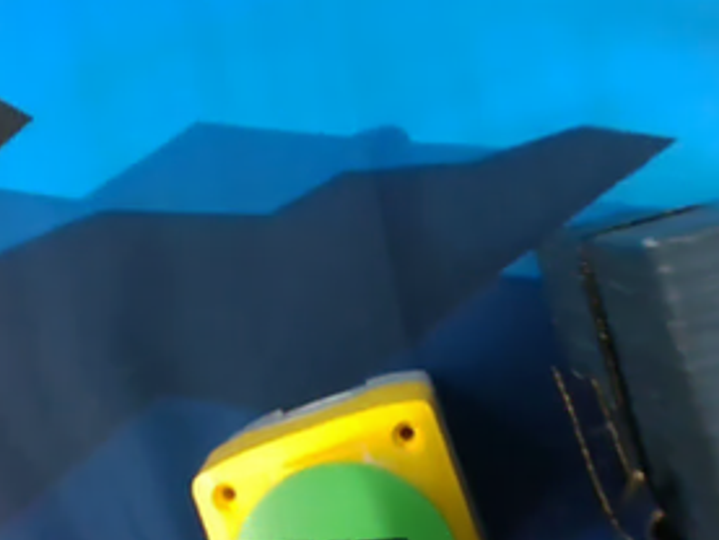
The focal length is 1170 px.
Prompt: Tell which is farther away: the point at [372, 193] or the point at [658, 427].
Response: the point at [372, 193]

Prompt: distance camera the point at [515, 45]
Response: 37.4 cm

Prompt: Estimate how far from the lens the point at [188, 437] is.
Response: 38.8 cm

